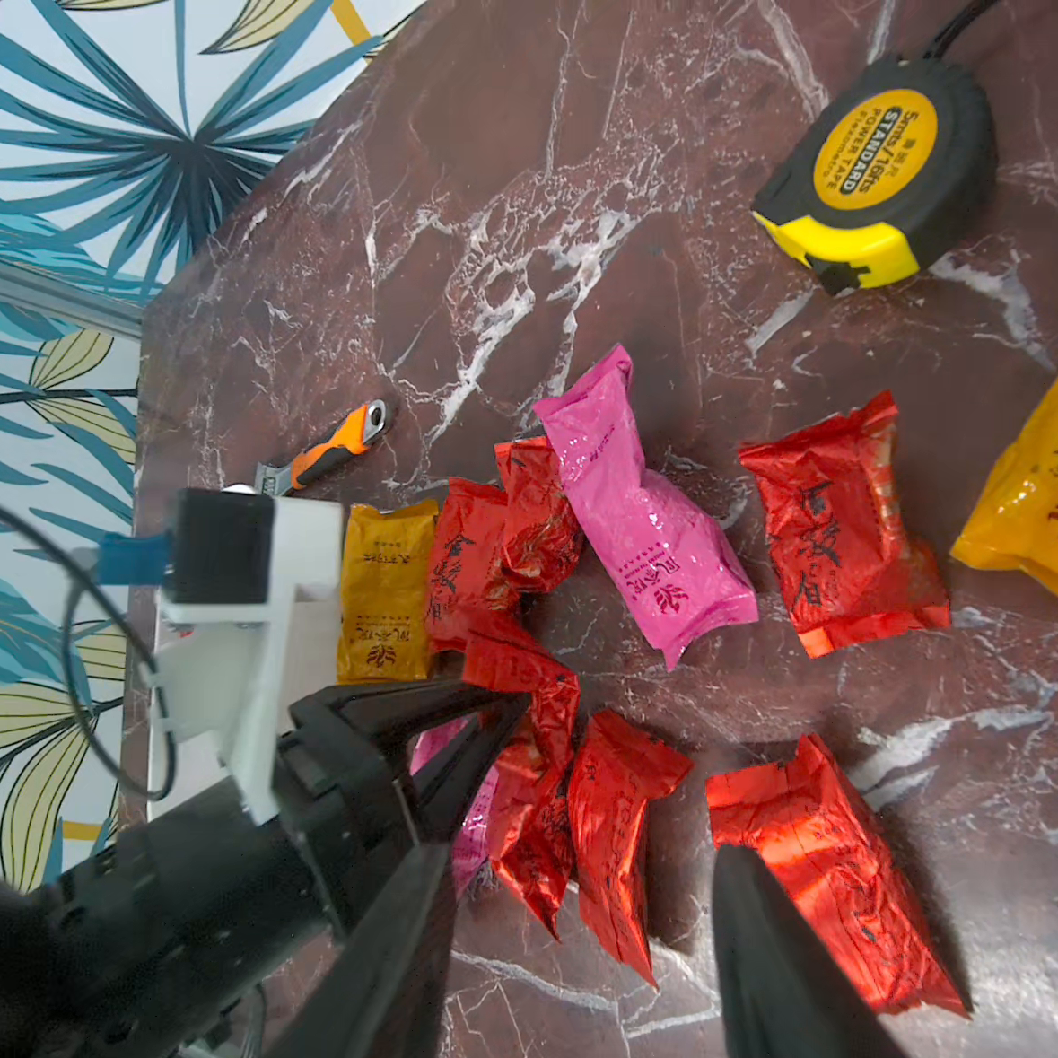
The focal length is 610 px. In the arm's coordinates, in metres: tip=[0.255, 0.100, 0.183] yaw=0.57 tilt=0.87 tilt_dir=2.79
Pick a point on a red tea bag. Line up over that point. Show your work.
Red tea bag: pixel (532, 685)
Spot straight below the gripper: (832, 754)
Error right in the picture ≈ -0.121 m
Error up in the picture ≈ 0.021 m
Picture right, in the arm's axes = (cos(yaw), sin(yaw)) = (cos(0.57), sin(0.57)) = (0.842, 0.540)
Picture up, in the arm's axes = (-sin(yaw), cos(yaw)) = (-0.540, 0.842)
Move = error right · picture right + error up · picture up = -0.121 · (0.842, 0.540) + 0.021 · (-0.540, 0.842) = (-0.113, -0.048) m
New position = tip + move = (0.255, 0.100) + (-0.113, -0.048) = (0.142, 0.052) m
Distance to move = √((-0.113)² + (-0.048)²) = 0.123 m
Lined up before moving (within 0.02 m)? 0.123 ≥ 0.02, so no
